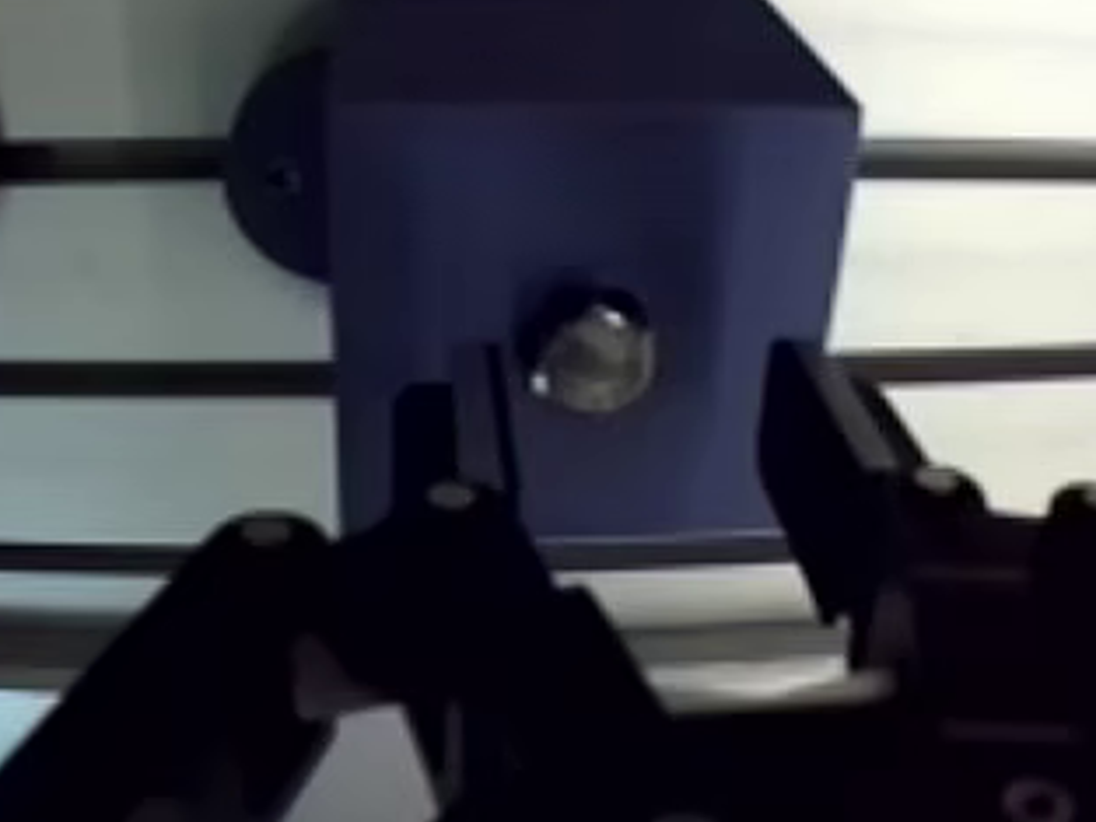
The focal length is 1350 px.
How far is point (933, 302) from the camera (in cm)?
27.3
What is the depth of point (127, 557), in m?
0.31
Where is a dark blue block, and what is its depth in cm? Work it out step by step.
Pixel: (593, 127)
Endpoints: (330, 255), (838, 255)
Apparent span = 838 - 330 = 508 px
Real span ≈ 6.9 cm
Depth = focal length · real span / apparent span = 1350 · 6.9 / 508 = 18.3 cm
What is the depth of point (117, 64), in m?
0.25
